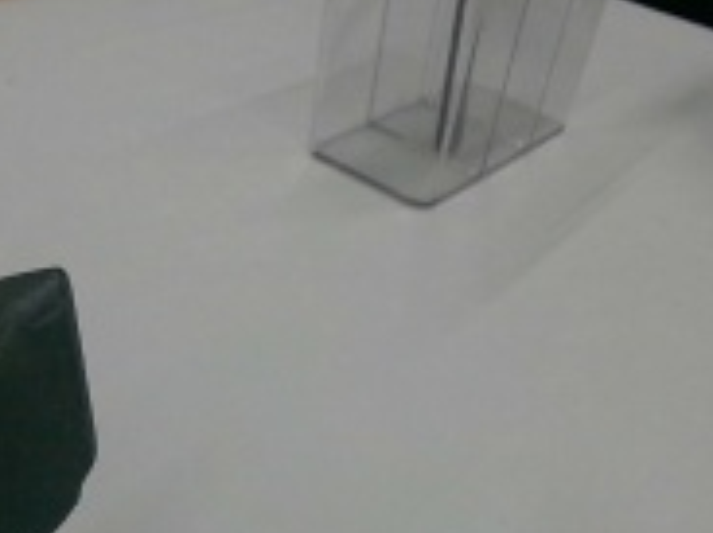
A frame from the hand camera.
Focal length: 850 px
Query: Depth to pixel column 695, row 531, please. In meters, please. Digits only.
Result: 0.205
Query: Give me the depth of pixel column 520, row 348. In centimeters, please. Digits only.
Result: 25.9
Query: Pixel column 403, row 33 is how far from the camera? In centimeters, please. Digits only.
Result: 29.7
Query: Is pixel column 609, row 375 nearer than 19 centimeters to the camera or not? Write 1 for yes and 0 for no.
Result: 0
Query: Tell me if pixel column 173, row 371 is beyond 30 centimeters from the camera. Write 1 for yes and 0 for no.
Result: 0
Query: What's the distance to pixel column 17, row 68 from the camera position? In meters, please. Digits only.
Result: 0.377
